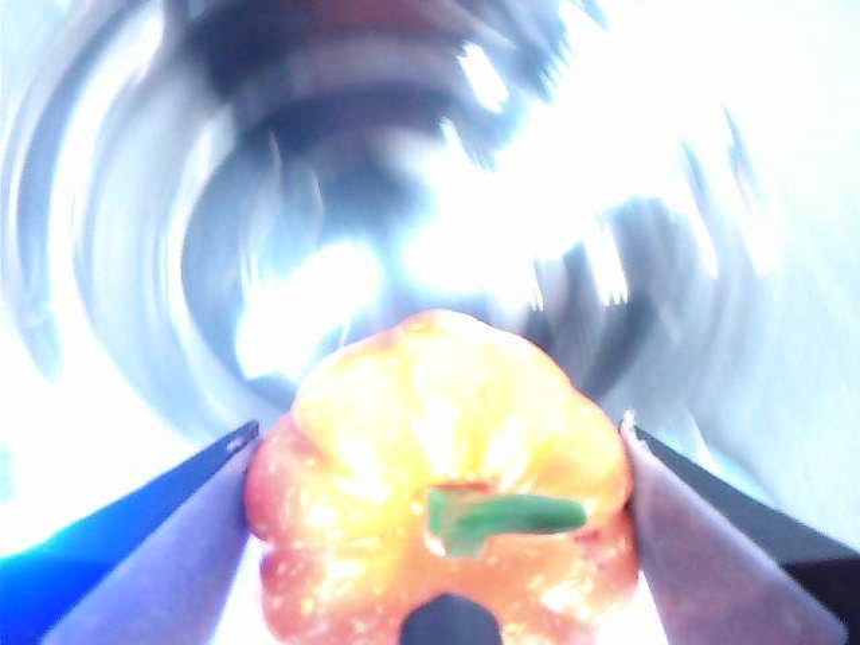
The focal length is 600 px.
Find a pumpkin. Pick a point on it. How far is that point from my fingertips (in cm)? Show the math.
Where the fingertips would meet: at (440, 437), depth ≈ 13.4 cm
Pumpkin: at (442, 511), depth ≈ 9.3 cm
Forward = object depth − fingertip depth = 9.3 − 13.4 = -4.1 cm
Right of the fingertips ≈ 0.0 cm
Down from the fingertips ≈ 0.3 cm
Distance = √(forward² + right² + down²) = √((-4.1)² + 0.0² + 0.3²) = 4.1 cm
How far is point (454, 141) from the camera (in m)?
0.289
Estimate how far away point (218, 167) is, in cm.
26.9
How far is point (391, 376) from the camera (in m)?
0.103
